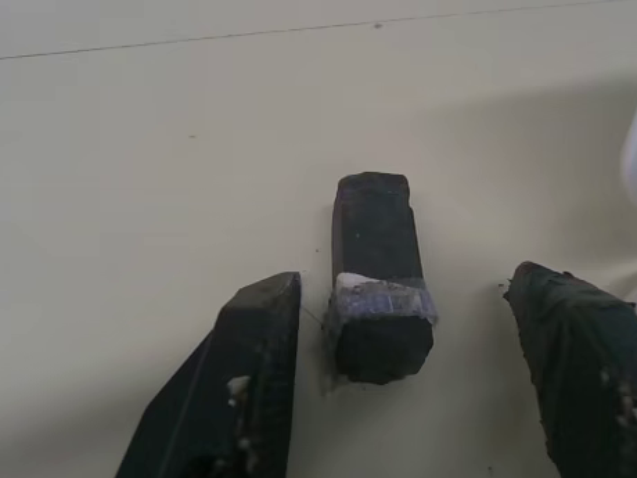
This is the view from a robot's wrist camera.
Question: What's the depth of the point at <413, 341> in this frame? Give it in metres.
Answer: 0.091 m

Question: Find the real distance, not the image one, between the point at <252, 298> and the point at <413, 341>. Give it in metres.
Answer: 0.028 m

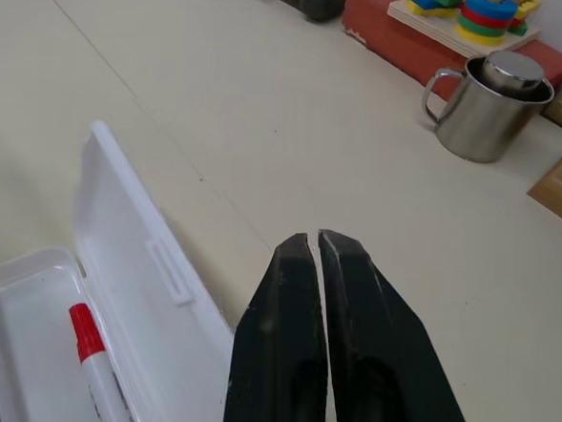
Question: What's the depth of the point at <285, 153> in this frame? Give it in metres.
Answer: 0.331 m

Question: Find the real distance, not the image one, between the point at <302, 295> and the point at <325, 385>. Give it in metres.
Answer: 0.016 m

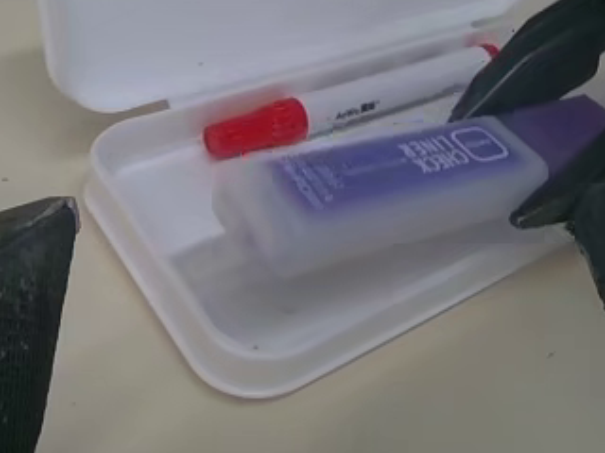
Question: What's the depth of the point at <466, 389> in this frame? Give it in metres.
Answer: 0.193 m

Question: Find the real distance, not the image one, between the point at <511, 46> and the point at <365, 416>. Give it in metres.
Answer: 0.103 m

